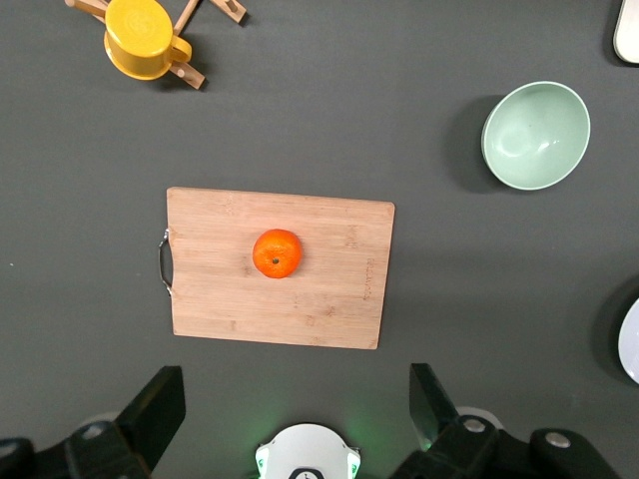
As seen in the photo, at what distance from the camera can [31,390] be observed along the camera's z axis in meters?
0.667

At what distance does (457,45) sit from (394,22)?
9.0 cm

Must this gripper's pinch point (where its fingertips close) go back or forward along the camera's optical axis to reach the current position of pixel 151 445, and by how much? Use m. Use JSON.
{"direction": "back", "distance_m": 0.042}

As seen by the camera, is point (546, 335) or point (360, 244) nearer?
point (360, 244)

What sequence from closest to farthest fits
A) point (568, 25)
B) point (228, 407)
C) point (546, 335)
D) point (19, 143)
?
point (568, 25), point (19, 143), point (546, 335), point (228, 407)

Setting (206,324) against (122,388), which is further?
(122,388)

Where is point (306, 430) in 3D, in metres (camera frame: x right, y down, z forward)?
(-0.029, 0.326, 0.671)

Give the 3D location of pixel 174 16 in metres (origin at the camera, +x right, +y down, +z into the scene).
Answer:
(-0.196, -0.300, 0.506)

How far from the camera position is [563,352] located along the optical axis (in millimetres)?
637

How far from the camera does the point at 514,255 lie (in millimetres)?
592

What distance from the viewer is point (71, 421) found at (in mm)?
685

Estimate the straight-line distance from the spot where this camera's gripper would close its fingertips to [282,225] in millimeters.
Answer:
418

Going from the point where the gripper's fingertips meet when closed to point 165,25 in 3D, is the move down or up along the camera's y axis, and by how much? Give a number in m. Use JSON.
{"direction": "up", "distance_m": 0.304}

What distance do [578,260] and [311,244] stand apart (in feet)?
1.359

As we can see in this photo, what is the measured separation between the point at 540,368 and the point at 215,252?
22.33 inches

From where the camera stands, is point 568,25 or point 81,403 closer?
point 568,25

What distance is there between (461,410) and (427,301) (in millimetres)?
219

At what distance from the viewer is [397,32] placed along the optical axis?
510 millimetres

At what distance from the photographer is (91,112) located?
0.541m

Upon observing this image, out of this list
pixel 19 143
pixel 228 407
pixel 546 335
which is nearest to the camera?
pixel 19 143

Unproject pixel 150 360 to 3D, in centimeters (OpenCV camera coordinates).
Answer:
(-29.0, 19.8, 64.9)

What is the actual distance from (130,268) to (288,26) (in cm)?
42.6

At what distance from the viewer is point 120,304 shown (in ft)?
2.039

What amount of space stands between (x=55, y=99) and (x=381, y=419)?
0.714m

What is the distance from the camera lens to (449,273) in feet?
1.971

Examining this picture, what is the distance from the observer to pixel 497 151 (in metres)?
0.537

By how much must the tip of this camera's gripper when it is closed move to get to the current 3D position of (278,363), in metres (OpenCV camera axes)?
(-0.064, 0.139, 0.483)
